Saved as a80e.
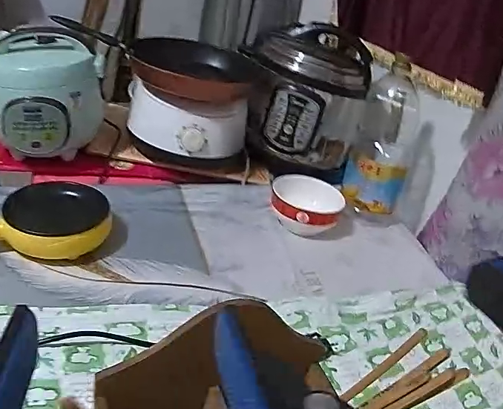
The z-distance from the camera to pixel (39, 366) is 15 in.
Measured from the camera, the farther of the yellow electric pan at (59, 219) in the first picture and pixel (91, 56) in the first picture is pixel (91, 56) in the first picture.
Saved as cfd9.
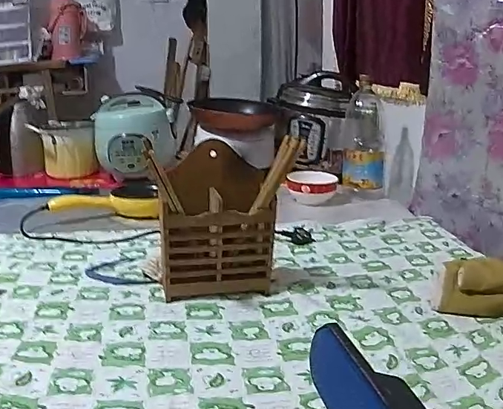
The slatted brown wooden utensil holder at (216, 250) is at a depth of 23 in.
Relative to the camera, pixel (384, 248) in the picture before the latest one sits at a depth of 29 in.
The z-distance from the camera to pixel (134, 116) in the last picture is 44 in.
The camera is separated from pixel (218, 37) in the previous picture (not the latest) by 87 in.
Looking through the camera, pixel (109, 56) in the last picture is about 98 in away.
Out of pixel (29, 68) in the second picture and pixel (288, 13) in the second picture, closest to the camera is pixel (29, 68) in the second picture.
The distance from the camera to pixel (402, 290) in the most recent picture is 25 in.
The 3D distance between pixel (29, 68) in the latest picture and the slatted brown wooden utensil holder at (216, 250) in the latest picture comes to 77 in.
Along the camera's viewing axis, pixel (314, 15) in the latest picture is 101 in out.
